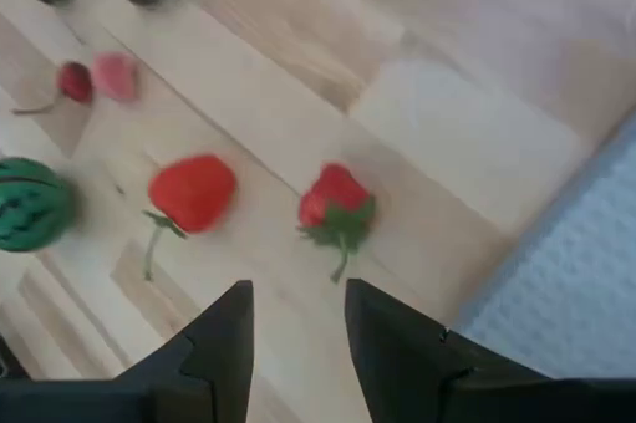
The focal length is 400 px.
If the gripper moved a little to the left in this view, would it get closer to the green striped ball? yes
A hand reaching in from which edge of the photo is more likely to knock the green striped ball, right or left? left
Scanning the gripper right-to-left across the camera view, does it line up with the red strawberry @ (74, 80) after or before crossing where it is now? after
